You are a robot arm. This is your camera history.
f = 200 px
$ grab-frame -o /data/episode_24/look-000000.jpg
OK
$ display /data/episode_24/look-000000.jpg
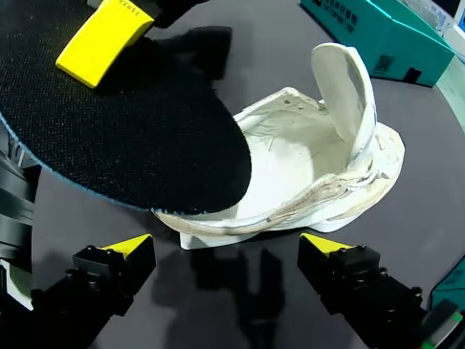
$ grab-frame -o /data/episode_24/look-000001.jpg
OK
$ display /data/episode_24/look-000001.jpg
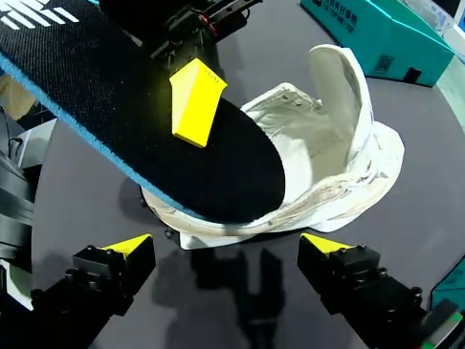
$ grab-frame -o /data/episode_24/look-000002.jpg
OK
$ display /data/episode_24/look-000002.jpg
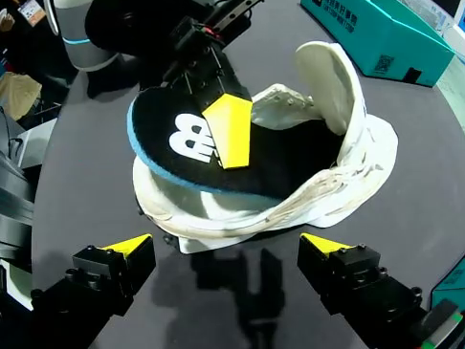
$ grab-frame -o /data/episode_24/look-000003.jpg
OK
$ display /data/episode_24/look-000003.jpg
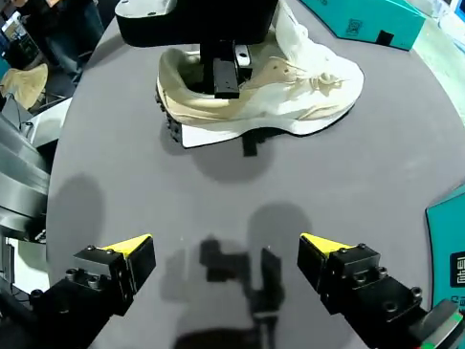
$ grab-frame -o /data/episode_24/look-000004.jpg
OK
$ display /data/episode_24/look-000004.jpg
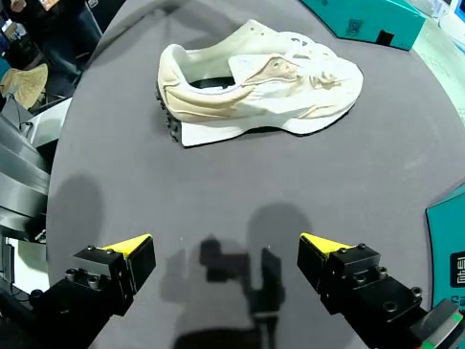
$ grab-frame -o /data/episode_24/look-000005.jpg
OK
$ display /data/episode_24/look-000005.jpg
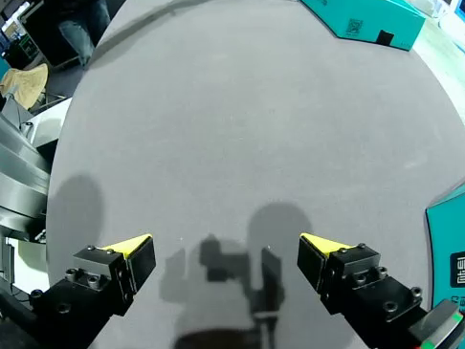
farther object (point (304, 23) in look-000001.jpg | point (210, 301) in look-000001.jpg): Point (304, 23) in look-000001.jpg
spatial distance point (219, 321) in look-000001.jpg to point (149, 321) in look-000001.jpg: 79 mm
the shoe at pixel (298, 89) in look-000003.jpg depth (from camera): 206 mm
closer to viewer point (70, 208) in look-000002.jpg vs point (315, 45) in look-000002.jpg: Point (315, 45) in look-000002.jpg
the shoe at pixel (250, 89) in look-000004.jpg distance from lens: 184 mm
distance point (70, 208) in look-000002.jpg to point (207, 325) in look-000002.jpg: 235 mm
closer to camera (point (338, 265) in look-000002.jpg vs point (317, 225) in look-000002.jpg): Point (338, 265) in look-000002.jpg
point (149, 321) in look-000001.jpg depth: 167 mm
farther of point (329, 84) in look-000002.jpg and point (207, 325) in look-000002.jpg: Point (207, 325) in look-000002.jpg
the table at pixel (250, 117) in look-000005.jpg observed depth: 273 mm
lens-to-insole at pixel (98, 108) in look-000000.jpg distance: 60 mm
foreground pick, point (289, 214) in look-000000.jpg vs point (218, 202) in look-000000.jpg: Point (218, 202) in look-000000.jpg
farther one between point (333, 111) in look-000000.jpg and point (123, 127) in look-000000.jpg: Point (333, 111) in look-000000.jpg
